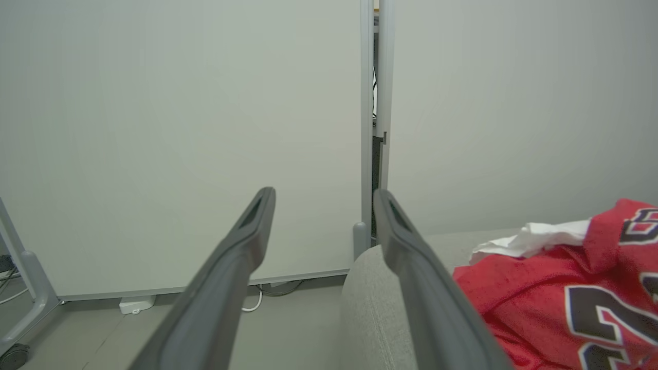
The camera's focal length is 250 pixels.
Between pixel (156,299) and pixel (397,322), the nearer to the camera turns out to be pixel (397,322).
From the viewpoint of this photo, pixel (312,344) is 64.8 cm away.
Pixel (78,187) appears at a camera distance of 62.2 cm.
